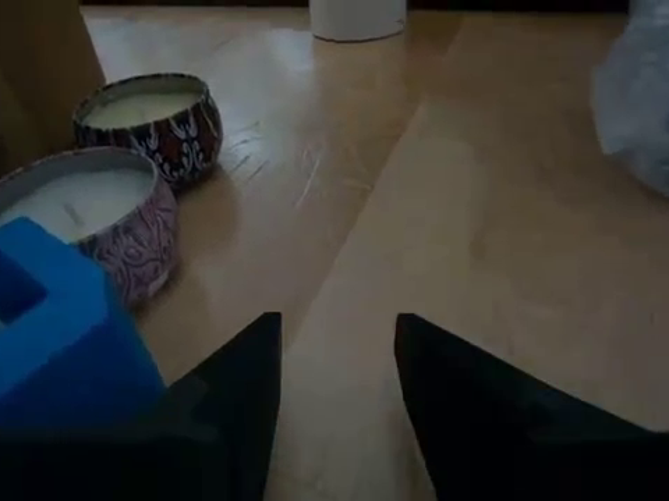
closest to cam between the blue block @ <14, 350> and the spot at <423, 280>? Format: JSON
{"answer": "blue block @ <14, 350>"}
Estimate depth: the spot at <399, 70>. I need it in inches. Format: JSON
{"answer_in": 11.6}
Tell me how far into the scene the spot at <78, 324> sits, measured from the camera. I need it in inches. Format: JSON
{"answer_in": 3.0}
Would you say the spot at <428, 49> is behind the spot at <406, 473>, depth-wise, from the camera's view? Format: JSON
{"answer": true}
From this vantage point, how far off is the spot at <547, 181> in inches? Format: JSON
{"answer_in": 7.6}
